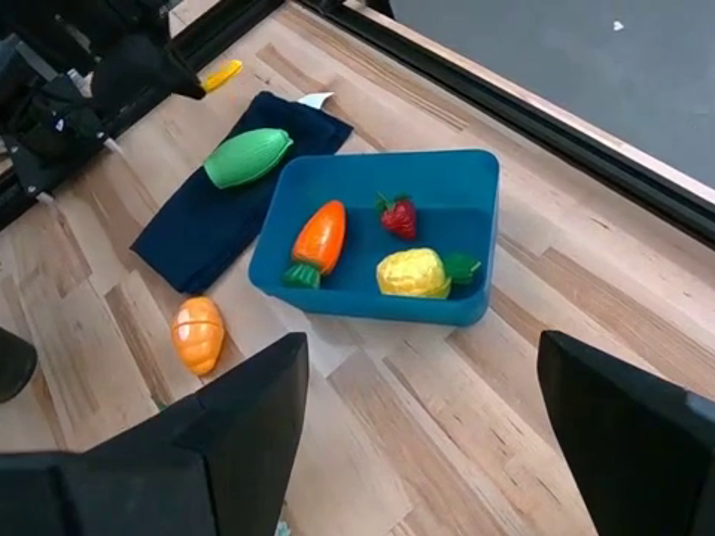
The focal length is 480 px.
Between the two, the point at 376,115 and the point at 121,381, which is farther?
the point at 376,115

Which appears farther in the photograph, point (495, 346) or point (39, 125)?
point (39, 125)

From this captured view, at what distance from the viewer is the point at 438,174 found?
0.393 meters

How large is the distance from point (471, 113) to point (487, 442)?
0.306 meters

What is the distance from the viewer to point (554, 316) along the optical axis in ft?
1.157

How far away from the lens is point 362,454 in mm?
354

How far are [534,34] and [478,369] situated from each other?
167.3 centimetres

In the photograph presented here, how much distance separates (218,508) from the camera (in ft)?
0.208

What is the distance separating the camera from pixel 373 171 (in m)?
0.411

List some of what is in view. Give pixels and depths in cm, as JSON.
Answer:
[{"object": "carrot", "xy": [319, 240], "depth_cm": 41.5}]

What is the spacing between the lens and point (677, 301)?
0.328 meters

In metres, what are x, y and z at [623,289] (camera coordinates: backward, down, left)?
(-0.344, 0.016, -0.195)

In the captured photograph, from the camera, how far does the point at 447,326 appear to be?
37.7cm

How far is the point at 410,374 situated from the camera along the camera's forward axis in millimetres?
370

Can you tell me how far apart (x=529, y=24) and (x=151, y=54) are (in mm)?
1650

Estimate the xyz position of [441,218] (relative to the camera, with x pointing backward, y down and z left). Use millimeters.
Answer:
(-422, -44, -74)

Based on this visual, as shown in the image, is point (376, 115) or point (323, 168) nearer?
point (323, 168)

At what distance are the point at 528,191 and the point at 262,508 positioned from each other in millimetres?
381
